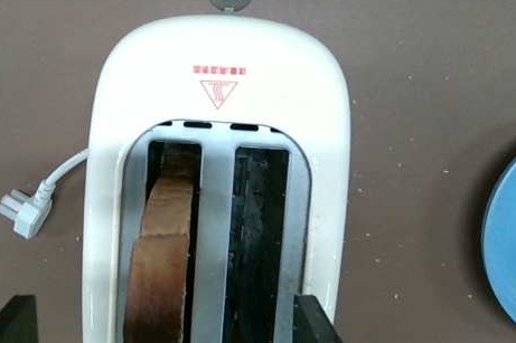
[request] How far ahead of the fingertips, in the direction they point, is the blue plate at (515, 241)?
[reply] About 19.1cm.
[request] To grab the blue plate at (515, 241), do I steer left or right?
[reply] The answer is right.
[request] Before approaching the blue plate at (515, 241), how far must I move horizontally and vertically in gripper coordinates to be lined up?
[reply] Shift 27.7cm to the right and 4.0cm down.
